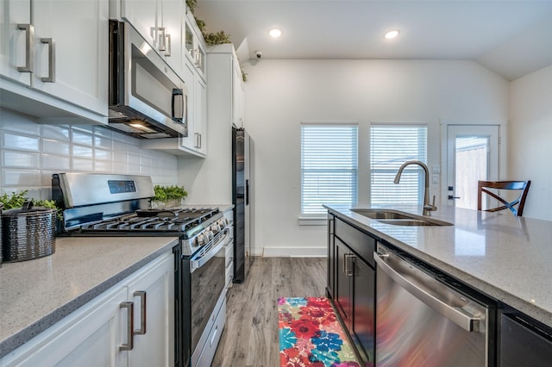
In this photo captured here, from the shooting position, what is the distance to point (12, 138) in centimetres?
97

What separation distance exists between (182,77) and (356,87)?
2629mm

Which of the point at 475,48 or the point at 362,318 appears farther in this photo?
the point at 475,48

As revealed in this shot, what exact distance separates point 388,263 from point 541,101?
13.2 ft

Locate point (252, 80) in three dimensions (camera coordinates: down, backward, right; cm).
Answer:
(-152, -346, -35)

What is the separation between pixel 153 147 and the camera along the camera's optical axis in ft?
6.15

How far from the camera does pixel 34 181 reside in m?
1.05

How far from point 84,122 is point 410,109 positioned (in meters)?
3.88

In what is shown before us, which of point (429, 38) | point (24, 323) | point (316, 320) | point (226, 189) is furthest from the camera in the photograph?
point (429, 38)

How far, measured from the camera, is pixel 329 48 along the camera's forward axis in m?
3.23

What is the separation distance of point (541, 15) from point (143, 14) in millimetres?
3993

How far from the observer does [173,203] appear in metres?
2.21

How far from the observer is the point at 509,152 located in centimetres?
357

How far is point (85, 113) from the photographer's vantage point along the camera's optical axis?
99 centimetres

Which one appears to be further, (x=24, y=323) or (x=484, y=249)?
(x=484, y=249)

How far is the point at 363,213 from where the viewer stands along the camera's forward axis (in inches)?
74.8

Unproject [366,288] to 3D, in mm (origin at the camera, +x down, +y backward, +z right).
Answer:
(570, -1278, 490)

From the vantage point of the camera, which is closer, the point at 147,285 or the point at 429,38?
the point at 147,285

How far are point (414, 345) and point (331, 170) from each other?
2857mm

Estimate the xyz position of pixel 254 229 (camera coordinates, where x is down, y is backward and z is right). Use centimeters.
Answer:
(65, -333, -31)

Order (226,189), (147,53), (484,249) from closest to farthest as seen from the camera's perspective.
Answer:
(484,249)
(147,53)
(226,189)

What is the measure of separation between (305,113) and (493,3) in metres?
2.28

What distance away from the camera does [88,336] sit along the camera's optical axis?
22.4 inches
